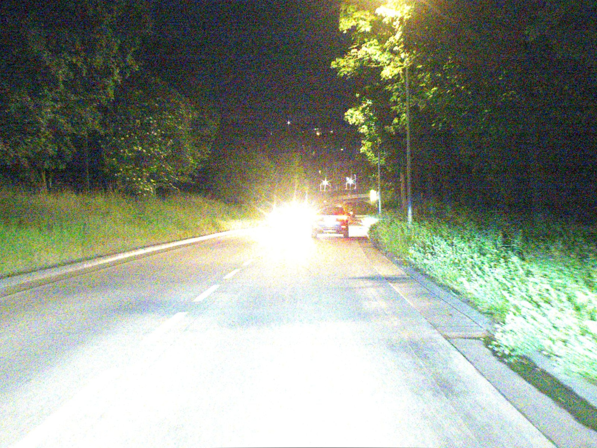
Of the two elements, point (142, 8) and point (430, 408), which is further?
point (142, 8)

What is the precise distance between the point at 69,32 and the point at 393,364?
97.0 feet

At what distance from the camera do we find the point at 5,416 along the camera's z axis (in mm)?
9316

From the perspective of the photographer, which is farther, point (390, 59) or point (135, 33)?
point (390, 59)

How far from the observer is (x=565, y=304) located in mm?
11476

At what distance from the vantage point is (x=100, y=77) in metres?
35.7

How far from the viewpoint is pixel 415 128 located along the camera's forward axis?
43.5m

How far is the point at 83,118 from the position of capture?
126ft

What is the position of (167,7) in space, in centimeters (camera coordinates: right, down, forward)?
(-393, -642, 3830)

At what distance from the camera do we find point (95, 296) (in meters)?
20.9

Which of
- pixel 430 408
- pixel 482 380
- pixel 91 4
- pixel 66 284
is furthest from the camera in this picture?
pixel 91 4

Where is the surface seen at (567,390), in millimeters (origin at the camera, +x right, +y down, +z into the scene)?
(2214, 1363, 10515)

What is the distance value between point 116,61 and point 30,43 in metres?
5.33

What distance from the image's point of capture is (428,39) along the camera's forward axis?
109ft

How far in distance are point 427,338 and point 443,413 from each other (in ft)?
16.4

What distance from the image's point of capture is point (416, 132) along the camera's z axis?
43.6 metres

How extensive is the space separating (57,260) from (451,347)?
1551cm

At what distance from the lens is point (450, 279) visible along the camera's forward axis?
20890 mm

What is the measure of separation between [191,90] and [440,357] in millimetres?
52761

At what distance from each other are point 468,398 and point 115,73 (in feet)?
88.6

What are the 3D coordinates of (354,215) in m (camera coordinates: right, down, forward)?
(2.61, -0.40, 59.85)

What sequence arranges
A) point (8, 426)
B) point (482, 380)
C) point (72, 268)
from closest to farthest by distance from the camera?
point (8, 426), point (482, 380), point (72, 268)

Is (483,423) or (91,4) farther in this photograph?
(91,4)
